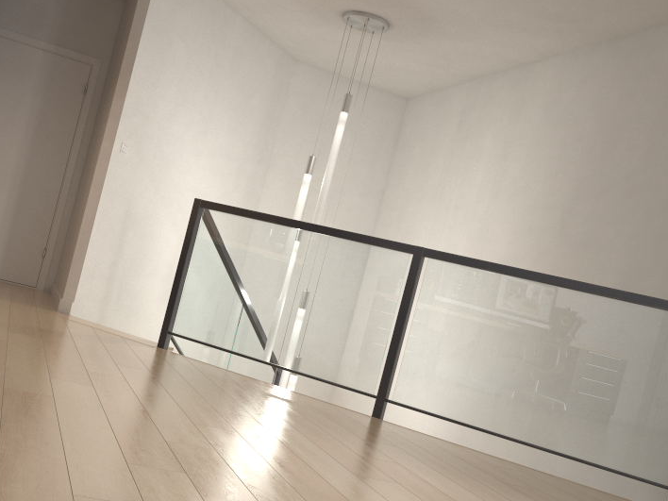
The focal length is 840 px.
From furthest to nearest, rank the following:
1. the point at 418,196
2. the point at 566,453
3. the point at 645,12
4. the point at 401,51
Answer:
the point at 418,196
the point at 401,51
the point at 645,12
the point at 566,453

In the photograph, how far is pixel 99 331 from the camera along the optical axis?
5381 mm

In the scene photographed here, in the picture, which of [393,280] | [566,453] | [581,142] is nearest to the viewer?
[566,453]

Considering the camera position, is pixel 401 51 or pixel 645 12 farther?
pixel 401 51

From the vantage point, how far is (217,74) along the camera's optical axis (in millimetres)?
6973

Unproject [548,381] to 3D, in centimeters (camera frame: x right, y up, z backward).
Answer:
(112, -69, -443)

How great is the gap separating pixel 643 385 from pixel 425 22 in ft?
10.4

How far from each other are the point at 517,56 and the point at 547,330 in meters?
2.77

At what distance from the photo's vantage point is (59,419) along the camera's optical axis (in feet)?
8.75

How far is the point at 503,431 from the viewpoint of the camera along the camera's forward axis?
4.47 meters

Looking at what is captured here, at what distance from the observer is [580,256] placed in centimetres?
541

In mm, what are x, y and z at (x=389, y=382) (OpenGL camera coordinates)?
(310, -747, -4728)

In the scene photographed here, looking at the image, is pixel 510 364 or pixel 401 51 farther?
pixel 401 51

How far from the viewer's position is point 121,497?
6.63 feet

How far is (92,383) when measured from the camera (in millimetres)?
3463

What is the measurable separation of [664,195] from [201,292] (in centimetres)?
280

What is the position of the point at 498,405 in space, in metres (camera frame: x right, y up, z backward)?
(0.88, -0.83, -4.51)

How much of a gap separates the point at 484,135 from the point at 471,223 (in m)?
0.75

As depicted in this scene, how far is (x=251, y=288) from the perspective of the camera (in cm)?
518

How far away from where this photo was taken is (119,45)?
22.3 ft

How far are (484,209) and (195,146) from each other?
239 cm

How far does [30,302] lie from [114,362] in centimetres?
220
